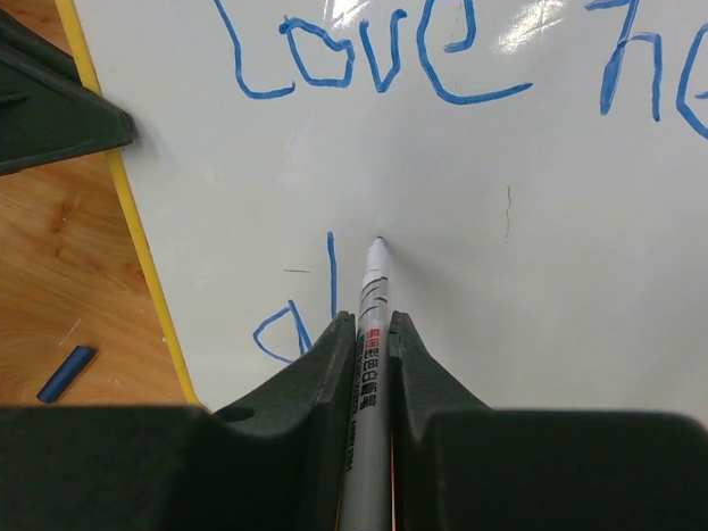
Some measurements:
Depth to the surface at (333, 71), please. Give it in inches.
Looks like 6.7in.

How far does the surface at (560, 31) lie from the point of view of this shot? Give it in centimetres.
It's roughly 14.7cm from the lens.

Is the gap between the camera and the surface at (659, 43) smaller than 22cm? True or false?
true

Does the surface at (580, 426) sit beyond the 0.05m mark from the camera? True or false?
false

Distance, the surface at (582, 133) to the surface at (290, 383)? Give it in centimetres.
It comes to 13.3cm.

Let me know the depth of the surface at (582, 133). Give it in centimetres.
The depth is 16.2cm.

